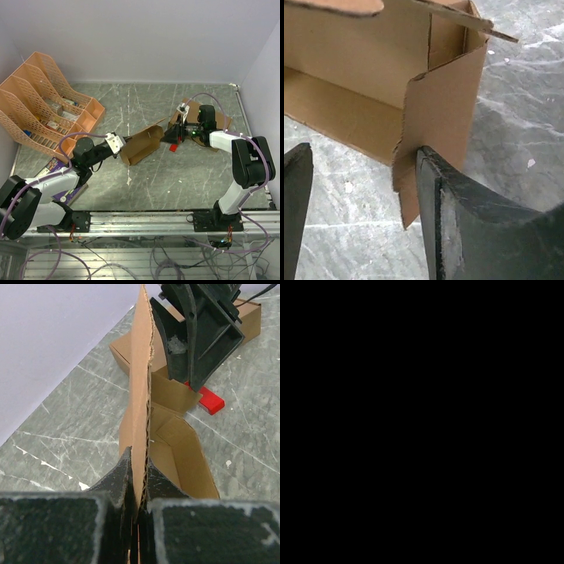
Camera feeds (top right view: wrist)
### How far is the open tray near x=345, y=68 from where the picture was taken, in cm?
Depth: 25.3 cm.

### Is the open tray near x=345, y=68 positioned to the left or right of the gripper in this frame?
It's left for the open tray near x=345, y=68.

